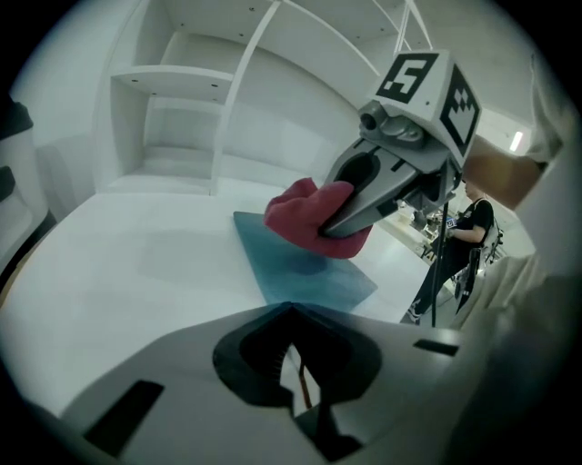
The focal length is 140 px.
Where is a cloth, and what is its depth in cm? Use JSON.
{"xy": [309, 216], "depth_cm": 11.2}
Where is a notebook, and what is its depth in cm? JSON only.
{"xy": [305, 268], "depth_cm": 16.8}
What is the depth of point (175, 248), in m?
0.133
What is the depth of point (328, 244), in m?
0.139
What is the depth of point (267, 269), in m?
0.150
